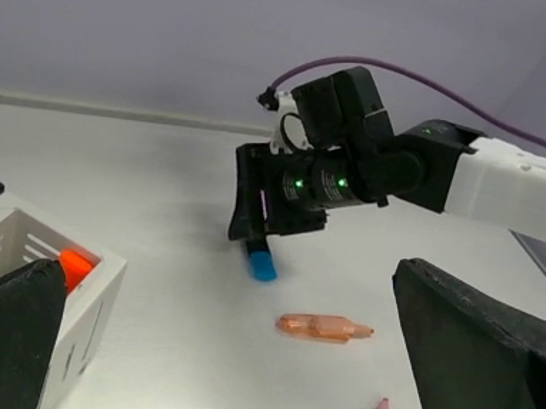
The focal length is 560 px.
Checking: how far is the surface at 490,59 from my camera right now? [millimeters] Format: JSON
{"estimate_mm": 941}
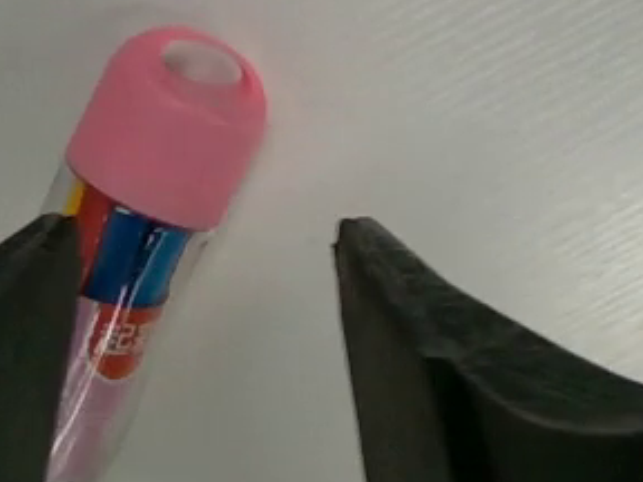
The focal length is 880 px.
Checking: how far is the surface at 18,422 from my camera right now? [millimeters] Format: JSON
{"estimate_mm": 121}
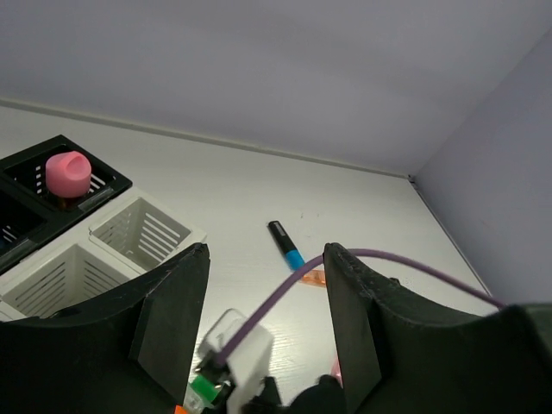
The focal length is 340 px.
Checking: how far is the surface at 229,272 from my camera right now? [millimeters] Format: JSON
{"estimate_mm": 528}
